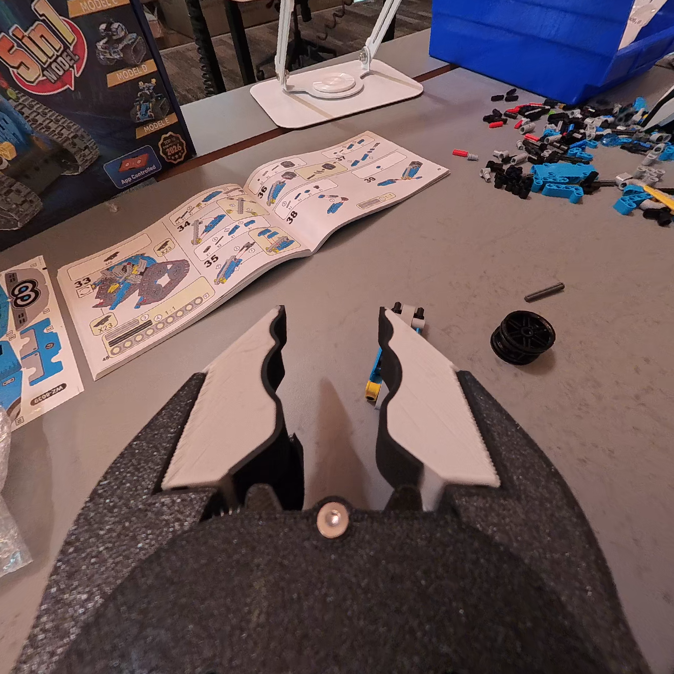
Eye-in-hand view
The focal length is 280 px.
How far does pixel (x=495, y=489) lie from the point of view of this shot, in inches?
Approx. 2.4 in.
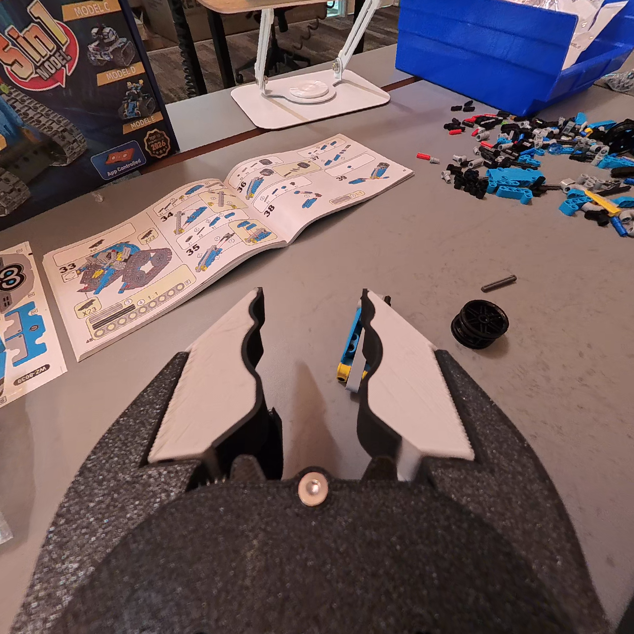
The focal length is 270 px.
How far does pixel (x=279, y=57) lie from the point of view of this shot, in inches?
Approx. 80.7 in.
